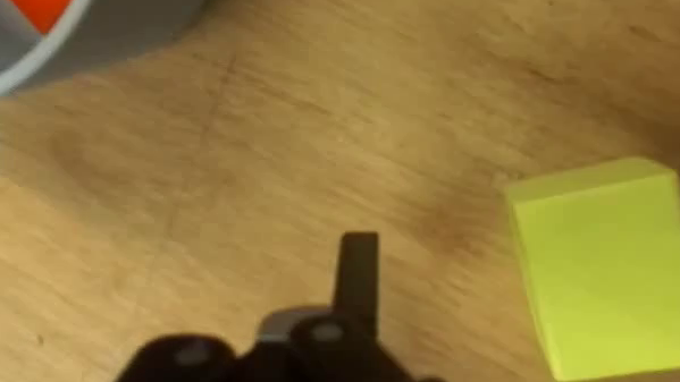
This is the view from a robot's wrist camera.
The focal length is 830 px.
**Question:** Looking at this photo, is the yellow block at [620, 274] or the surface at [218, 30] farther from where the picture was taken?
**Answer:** The surface at [218, 30]

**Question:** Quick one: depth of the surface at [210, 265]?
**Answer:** 199 millimeters

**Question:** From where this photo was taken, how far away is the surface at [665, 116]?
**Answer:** 162 millimeters

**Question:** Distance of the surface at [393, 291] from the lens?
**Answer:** 186 millimeters

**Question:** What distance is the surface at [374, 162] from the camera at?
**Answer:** 182 millimeters

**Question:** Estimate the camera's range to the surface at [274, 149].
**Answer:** 189 millimeters

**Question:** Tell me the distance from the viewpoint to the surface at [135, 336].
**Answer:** 209 millimeters

